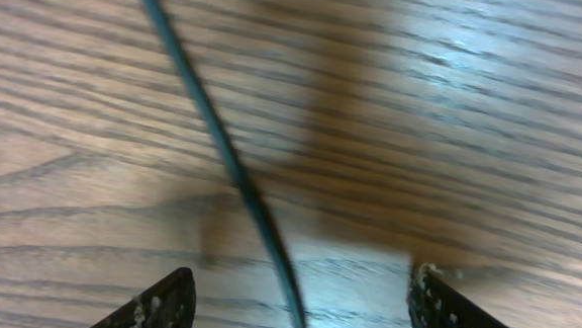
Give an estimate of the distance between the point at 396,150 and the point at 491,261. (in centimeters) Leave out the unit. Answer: 4.2
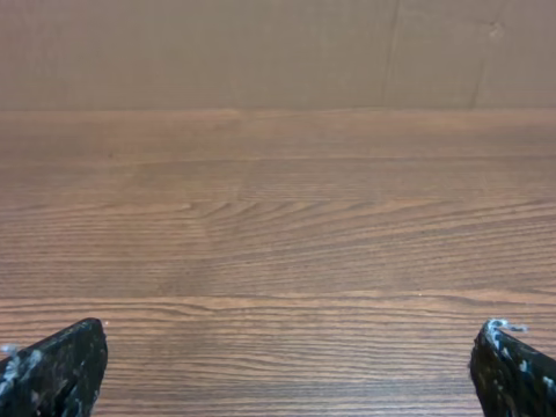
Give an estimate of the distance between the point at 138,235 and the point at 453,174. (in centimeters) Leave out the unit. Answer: 34.3
